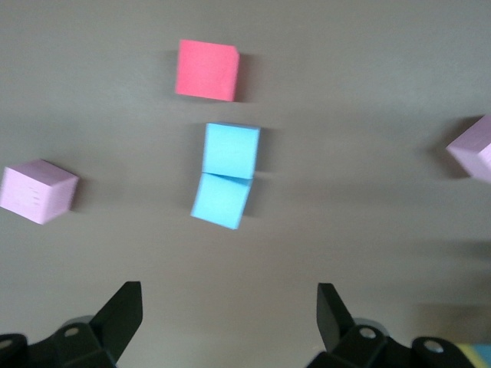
Input: Is the pink cube at [471, 149] sitting left or right of the fingertips?
Output: Right
Input: Tell me the up/down offset of the pink cube at [471, 149] relative to the end effector's line of sight in the wrist image. Use centimeters.
Output: 9.1 cm up
Input: Would you say the pink block at [38, 189] is left or right of the gripper?
Output: Left
Input: After a 40 cm push forward along its pointing axis, is the end effector still shy of the pink block at [38, 189]? Return a boolean.
Output: False
Input: Could you tell me how far to the left or right the light blue block at [220, 201] is from the fingers, in centimeters?
Output: 2.5 cm to the left
Input: I'd like to know the vertical offset, gripper frame, from my fingers' line to the pink block at [38, 189]. Use centimeters.
Output: 3.9 cm up
